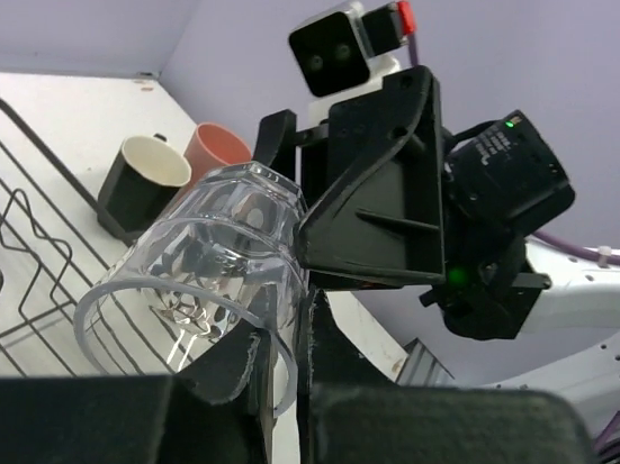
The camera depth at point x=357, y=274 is 16.0 cm.
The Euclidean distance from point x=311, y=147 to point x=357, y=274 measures 11.4 cm.
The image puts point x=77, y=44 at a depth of 70.7 cm.
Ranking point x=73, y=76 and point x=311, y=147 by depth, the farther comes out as point x=73, y=76.
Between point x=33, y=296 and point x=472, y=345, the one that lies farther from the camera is point x=472, y=345.
